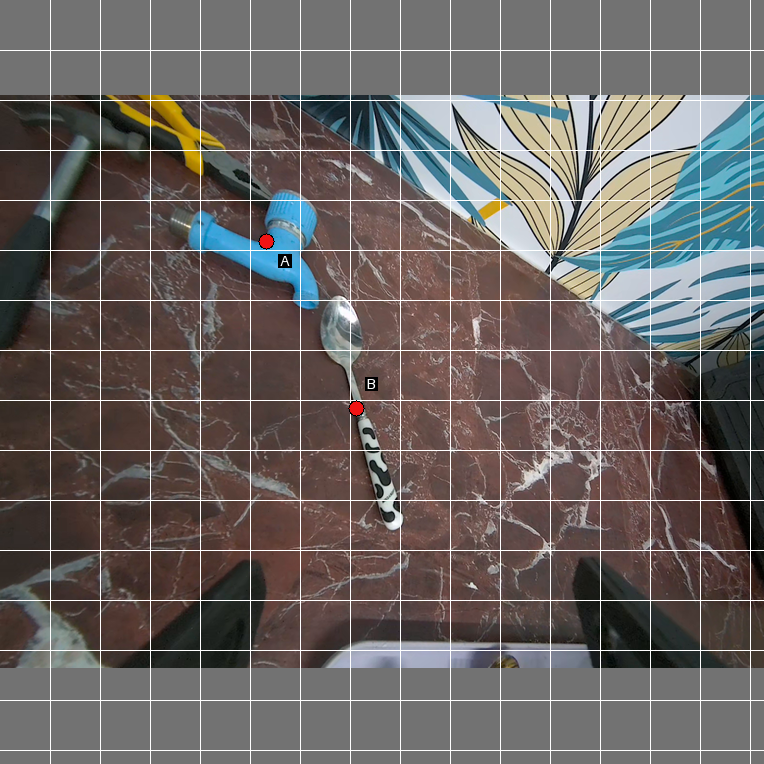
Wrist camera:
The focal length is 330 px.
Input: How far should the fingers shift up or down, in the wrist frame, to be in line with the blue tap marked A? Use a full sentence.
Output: From the hand camera's perspective, the blue tap marked A is offset from the gripper centerline by 0.067 metres up.
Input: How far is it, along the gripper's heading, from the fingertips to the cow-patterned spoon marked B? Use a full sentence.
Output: The fingertips would draw even with the cow-patterned spoon marked B after a forward move of 0.171 metres.
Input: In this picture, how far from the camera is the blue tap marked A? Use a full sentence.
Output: From where the picture was taken, the blue tap marked A is about 0.259 metres away.
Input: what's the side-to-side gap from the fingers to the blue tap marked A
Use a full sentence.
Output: The side-to-side move that centers the gripper on the blue tap marked A is 0.121 metres to the left.
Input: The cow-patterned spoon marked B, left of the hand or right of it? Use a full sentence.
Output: To grasp the cow-patterned spoon marked B, the jaws have to slide left.
